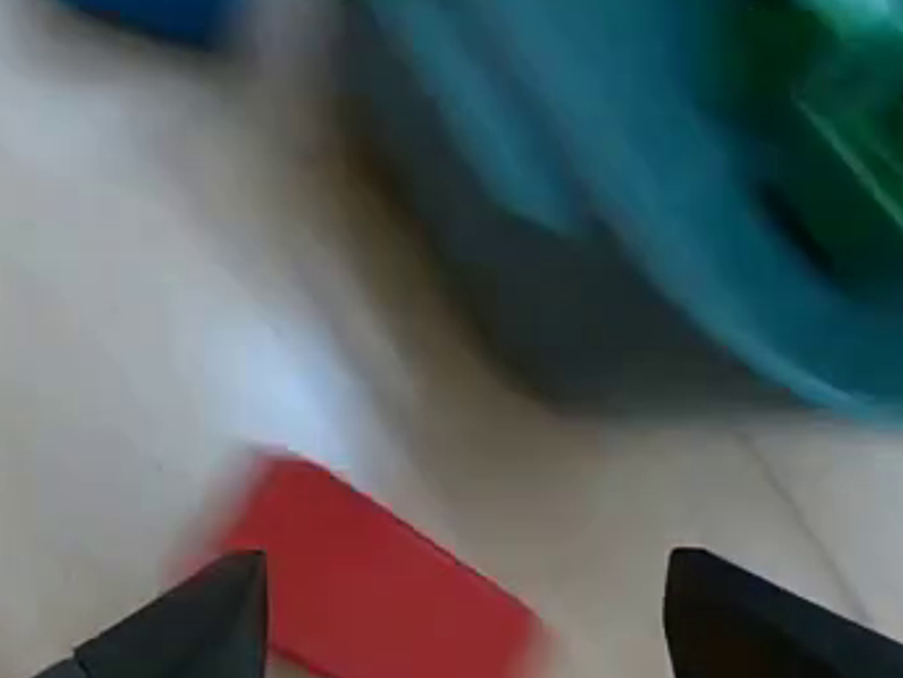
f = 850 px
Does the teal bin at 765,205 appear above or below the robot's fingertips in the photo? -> In the photo, the teal bin at 765,205 is above the robot's fingertips.
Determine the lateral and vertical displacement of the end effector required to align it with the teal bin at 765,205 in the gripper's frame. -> It's 2.7 in right and 1.6 in up.
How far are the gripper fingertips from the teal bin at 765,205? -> It's 4.6 in.
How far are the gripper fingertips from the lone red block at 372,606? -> It's 1.4 in.
